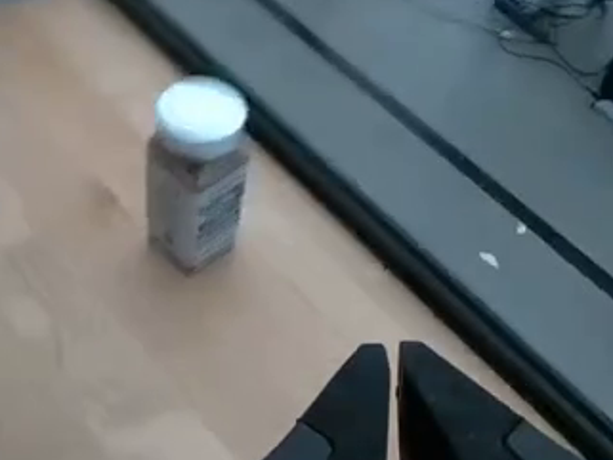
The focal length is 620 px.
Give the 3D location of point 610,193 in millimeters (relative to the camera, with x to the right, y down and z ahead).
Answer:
(940, -112, 1877)

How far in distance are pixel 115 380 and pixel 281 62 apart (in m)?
1.75

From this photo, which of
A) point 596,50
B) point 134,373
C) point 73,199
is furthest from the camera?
point 596,50

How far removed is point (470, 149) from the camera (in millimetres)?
1873

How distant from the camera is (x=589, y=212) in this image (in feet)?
5.90

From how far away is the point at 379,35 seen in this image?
2189 millimetres

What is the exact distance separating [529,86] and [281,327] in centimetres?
205.0

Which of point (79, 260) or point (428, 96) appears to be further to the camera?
point (428, 96)

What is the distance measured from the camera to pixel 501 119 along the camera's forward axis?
6.589 ft

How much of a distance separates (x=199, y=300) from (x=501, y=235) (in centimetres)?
142.0

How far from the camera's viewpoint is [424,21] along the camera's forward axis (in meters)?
2.31

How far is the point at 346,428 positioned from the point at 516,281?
5.224ft

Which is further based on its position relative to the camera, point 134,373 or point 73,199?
point 73,199

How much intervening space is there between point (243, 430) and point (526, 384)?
0.562 feet

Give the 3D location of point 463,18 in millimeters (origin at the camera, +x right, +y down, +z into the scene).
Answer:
(606, -815, 2392)

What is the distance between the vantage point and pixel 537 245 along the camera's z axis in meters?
1.66

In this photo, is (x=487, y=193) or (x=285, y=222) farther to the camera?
(x=487, y=193)

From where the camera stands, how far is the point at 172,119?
30.8 cm

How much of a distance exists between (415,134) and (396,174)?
0.20 m

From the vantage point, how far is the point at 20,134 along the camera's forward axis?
0.43m

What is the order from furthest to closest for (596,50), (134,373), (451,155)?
1. (596,50)
2. (451,155)
3. (134,373)

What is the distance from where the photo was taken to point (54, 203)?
39.4 centimetres

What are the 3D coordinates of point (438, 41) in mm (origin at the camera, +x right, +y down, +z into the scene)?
(477, -680, 2241)
